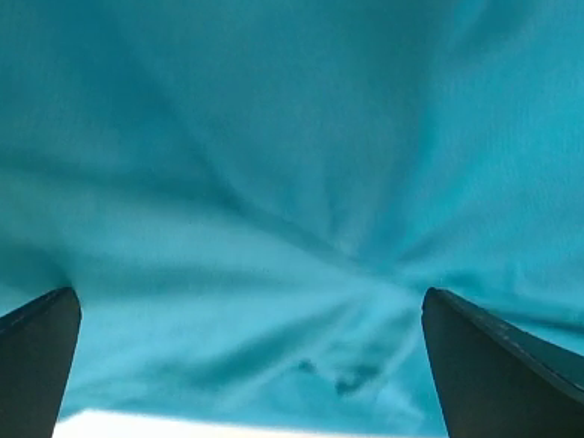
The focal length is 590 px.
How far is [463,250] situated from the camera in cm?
20.0

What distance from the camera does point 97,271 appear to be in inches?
6.44

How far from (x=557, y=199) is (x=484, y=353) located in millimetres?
98

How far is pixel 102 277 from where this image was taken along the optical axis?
0.166m

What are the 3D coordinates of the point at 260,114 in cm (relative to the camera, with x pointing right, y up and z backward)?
(-0.8, 2.4, -13.8)

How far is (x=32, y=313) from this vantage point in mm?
120

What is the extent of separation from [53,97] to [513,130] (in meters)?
0.119

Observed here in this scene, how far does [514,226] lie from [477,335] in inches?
3.55

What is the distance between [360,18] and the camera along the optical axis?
12.7 centimetres

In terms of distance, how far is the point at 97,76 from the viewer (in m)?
0.120

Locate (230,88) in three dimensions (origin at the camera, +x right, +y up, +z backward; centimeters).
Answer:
(-1.4, 2.9, -13.1)

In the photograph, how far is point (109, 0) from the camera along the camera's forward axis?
109mm

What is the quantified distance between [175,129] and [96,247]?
44mm

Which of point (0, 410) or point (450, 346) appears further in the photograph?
point (450, 346)

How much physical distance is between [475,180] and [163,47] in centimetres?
10.2

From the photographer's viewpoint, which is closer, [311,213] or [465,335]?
[465,335]

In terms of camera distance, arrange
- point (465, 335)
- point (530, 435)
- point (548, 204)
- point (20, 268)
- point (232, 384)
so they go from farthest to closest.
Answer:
point (232, 384), point (548, 204), point (20, 268), point (465, 335), point (530, 435)

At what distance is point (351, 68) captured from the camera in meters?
0.135

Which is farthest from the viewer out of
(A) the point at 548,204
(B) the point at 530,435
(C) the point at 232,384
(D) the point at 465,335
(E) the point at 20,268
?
(C) the point at 232,384

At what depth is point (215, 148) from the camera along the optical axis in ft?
0.466

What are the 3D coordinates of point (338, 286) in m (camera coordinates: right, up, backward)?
(0.015, -0.023, -0.199)

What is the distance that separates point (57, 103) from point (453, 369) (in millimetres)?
103

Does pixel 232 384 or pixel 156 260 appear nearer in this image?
pixel 156 260
